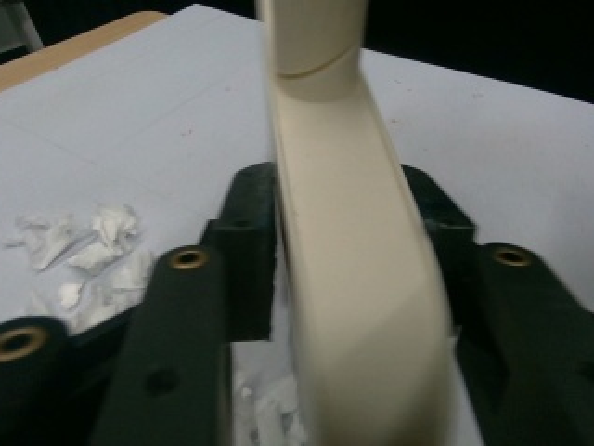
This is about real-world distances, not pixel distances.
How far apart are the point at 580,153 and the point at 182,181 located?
0.976ft

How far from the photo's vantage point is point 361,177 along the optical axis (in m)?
0.090

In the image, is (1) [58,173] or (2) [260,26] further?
(2) [260,26]

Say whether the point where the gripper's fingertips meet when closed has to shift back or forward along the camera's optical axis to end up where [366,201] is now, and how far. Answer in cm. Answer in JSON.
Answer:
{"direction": "back", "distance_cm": 2.2}

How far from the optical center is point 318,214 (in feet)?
0.276

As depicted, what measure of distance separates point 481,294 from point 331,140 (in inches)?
1.94

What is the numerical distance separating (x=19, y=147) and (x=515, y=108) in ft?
1.319

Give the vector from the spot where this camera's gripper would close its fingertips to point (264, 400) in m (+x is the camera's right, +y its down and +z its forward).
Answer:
(-0.022, 0.083, 0.071)

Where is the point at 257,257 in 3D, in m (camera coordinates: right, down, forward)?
(-0.008, 0.007, 0.083)

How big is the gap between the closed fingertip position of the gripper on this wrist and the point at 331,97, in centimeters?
3.0

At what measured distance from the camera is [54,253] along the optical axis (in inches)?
9.26

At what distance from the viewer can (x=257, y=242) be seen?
0.083 metres

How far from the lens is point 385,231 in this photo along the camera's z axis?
0.081 m

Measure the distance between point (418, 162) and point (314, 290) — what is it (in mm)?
243

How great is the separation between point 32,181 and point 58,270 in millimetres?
89

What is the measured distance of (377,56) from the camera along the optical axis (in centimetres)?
41.3

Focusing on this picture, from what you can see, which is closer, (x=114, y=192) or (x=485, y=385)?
(x=485, y=385)

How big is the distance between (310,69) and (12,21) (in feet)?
5.907

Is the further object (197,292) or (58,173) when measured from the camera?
(58,173)

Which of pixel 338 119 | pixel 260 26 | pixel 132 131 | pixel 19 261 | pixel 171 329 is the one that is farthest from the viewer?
pixel 260 26

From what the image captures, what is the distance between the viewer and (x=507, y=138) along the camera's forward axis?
1.031 feet

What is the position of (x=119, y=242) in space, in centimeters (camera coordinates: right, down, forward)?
(-10.5, 1.2, 24.1)

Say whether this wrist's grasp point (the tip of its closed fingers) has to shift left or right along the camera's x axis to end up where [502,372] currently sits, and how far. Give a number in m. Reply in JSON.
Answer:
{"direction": "right", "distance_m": 0.026}

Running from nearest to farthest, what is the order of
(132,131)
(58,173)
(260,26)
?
(58,173), (132,131), (260,26)

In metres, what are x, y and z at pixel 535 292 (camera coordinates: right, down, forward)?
(0.041, 0.012, 0.068)

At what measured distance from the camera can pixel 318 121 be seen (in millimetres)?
103

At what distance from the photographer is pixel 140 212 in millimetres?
258
